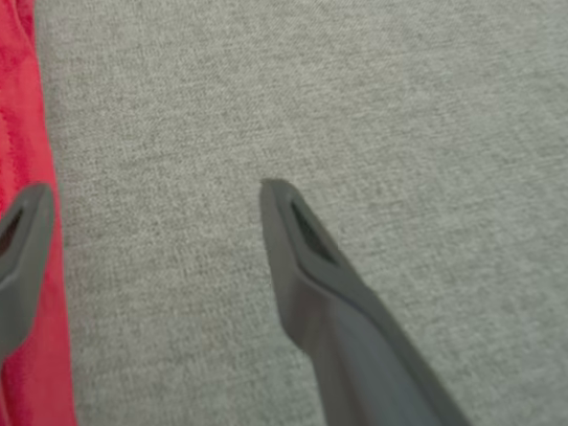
I'm checking: the spot at (198, 155) further than 28cm from the camera?
a) No
b) Yes
a
I'm checking: the spot at (436, 336) further than 20cm from the camera?
a) Yes
b) No
b
I'm checking: the spot at (116, 322) further than 8cm from the camera?
a) No
b) Yes
b
I'm checking: the spot at (378, 389) further than 9.6cm from the camera?
a) No
b) Yes
a
I'm checking: the spot at (406, 113) further than 29cm from the camera?
a) No
b) Yes
a
I'm checking: the spot at (479, 17) further than 10cm from the camera?
a) No
b) Yes
b
Find the depth of the spot at (212, 375).
a) 20.7cm
b) 10.9cm
c) 75.1cm
d) 39.5cm
b
Tell me the distance between the spot at (406, 113) and the spot at (479, 17).
a) 3.8cm
b) 5.5cm
b
